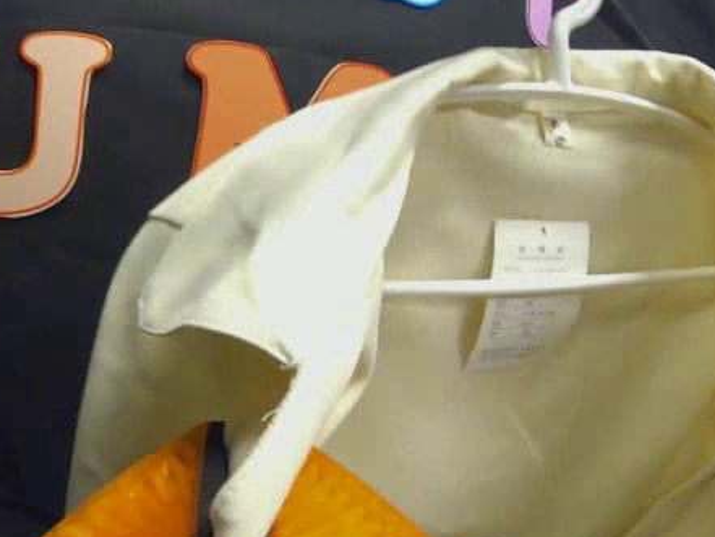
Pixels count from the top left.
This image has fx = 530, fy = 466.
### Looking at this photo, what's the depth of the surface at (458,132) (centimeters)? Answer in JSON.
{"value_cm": 21.6}

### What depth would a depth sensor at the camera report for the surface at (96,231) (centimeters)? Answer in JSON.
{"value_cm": 72.6}

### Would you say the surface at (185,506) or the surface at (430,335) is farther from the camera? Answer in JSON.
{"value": "surface at (430,335)"}

